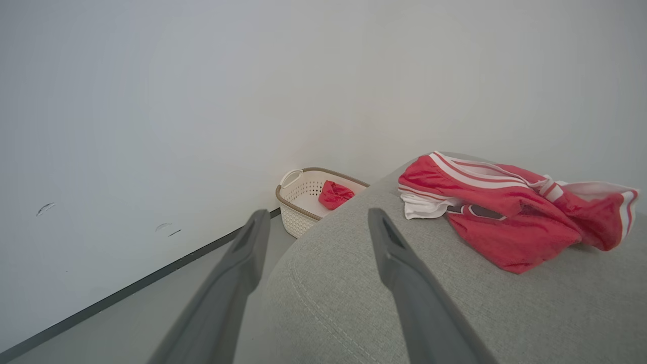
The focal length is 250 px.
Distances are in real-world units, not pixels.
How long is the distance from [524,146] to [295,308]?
668mm

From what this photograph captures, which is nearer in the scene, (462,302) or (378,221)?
(378,221)

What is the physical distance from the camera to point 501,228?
0.259 meters

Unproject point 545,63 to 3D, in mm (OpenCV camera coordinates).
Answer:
(486, -243, 516)

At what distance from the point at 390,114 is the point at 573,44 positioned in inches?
17.89

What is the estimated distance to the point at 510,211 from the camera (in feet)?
0.805

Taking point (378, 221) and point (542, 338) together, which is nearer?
point (378, 221)

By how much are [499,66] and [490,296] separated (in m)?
0.565

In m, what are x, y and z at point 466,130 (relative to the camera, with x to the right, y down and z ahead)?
(0.399, -0.126, 0.679)

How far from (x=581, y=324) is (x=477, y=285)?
0.090 metres

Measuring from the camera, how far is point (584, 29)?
45.5 cm

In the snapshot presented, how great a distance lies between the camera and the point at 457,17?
1.936ft

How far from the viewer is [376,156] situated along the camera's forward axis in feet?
3.018

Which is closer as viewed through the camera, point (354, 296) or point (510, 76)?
point (354, 296)

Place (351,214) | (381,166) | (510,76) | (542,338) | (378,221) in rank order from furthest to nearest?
1. (381,166)
2. (510,76)
3. (351,214)
4. (542,338)
5. (378,221)

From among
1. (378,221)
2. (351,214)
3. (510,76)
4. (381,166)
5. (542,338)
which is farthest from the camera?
(381,166)

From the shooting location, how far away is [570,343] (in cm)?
19.9

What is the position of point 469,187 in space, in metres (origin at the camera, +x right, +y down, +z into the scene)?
(0.175, 0.014, 0.293)

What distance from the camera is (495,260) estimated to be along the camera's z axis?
26.1 cm

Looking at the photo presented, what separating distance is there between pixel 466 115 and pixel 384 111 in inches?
9.79

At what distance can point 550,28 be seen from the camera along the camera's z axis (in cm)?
48.8

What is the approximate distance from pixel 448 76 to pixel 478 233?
1.753 feet

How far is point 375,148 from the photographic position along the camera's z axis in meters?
0.911
